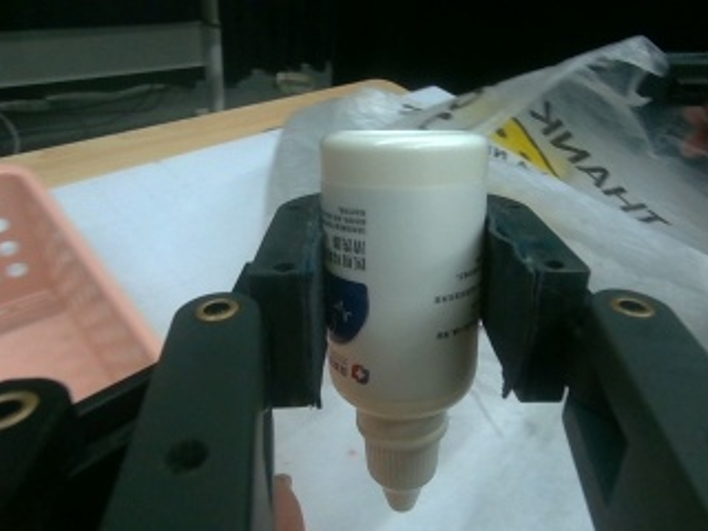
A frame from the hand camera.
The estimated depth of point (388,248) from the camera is 93 millimeters.
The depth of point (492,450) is 262 millimeters.
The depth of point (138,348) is 195 millimeters.
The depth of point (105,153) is 459 millimeters.
